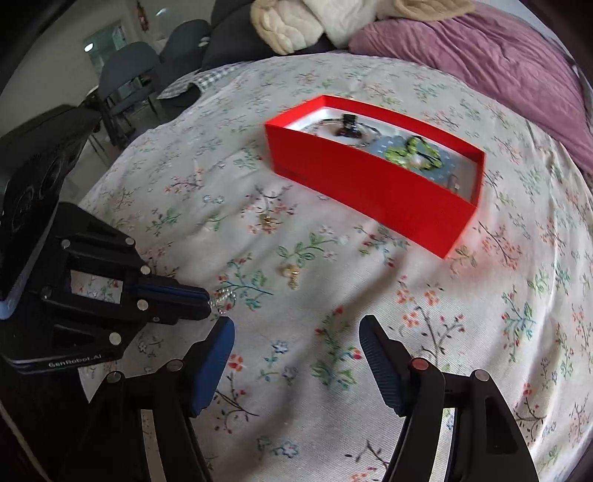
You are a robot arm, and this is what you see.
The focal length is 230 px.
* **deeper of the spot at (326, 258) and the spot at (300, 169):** the spot at (300, 169)
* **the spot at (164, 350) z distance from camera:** 13.2 cm
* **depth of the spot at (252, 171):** 21.9 cm
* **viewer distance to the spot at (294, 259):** 16.4 cm
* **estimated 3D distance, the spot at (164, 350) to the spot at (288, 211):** 14.5 cm
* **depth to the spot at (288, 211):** 18.5 cm
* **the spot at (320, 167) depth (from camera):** 16.9 cm
